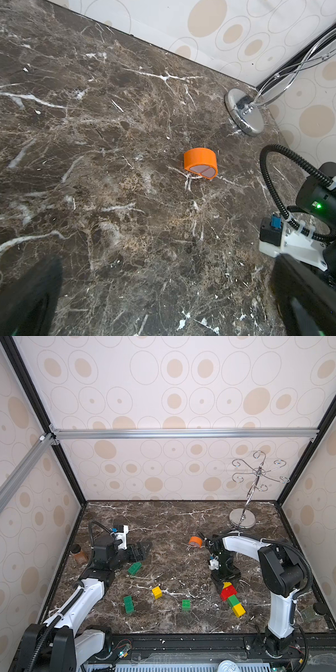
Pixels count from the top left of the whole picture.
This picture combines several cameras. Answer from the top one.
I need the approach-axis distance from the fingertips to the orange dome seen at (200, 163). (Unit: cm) 25.0
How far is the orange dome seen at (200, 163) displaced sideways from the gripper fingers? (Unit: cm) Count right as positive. +5.9
